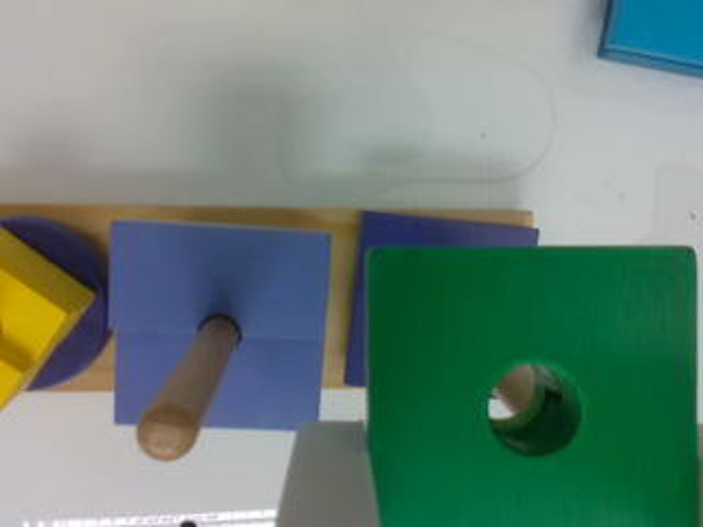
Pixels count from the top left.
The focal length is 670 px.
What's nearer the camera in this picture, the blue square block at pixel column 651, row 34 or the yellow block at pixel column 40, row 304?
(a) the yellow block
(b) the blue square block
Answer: a
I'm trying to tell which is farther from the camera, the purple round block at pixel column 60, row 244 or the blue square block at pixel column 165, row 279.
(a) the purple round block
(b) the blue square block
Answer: a
